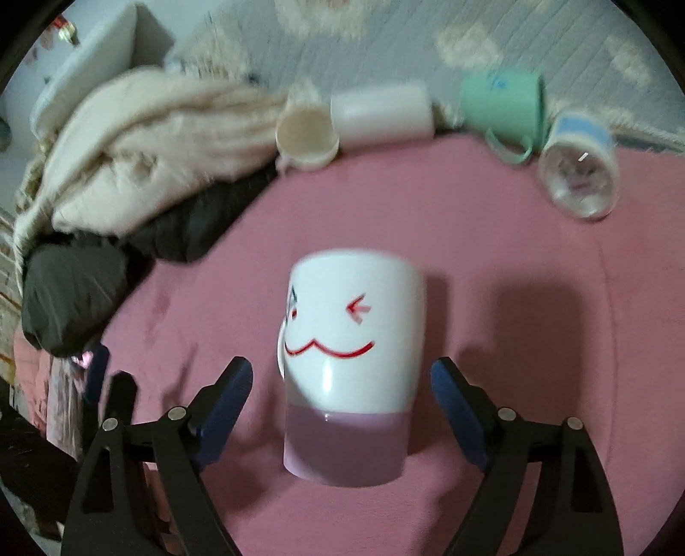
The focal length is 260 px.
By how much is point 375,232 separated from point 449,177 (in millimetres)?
94

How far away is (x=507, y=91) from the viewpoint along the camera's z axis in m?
0.154

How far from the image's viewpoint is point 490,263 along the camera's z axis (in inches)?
6.69

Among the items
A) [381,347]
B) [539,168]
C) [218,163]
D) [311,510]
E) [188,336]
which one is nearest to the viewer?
[381,347]

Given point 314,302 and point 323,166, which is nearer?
point 314,302

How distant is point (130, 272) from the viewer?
34.6 centimetres

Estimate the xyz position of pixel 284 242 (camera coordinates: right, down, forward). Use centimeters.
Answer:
(-5.8, -4.5, 25.7)

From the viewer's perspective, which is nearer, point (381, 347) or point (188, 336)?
point (381, 347)

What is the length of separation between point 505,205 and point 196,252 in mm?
366

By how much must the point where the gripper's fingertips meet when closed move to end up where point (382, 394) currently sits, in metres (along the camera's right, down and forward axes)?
(0.016, 0.008, -0.027)

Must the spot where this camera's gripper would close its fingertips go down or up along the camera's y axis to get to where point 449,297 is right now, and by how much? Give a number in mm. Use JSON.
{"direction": "up", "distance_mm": 30}

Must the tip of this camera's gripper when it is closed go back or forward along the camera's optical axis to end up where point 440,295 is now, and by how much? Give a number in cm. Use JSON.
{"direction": "forward", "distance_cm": 4.4}

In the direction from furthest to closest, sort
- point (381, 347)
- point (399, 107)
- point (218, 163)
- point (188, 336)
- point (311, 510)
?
point (218, 163) → point (188, 336) → point (399, 107) → point (311, 510) → point (381, 347)

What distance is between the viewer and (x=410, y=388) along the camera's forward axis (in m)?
0.112

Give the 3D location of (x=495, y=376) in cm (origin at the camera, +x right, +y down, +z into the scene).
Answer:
(9.3, 5.4, 13.5)

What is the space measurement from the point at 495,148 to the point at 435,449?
26.9 cm

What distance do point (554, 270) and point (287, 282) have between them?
0.727ft

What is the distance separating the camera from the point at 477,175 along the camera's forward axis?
0.209 m

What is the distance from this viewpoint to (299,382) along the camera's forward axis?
109mm

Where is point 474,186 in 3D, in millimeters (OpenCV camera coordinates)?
(120, -93, 205)

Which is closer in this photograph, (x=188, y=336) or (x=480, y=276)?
(x=480, y=276)

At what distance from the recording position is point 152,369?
26.0cm

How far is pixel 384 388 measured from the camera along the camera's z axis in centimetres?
10.4

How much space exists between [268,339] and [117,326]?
1.237 ft

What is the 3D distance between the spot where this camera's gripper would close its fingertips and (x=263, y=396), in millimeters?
91

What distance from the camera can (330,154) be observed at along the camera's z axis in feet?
0.944

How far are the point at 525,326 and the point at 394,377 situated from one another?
0.105m
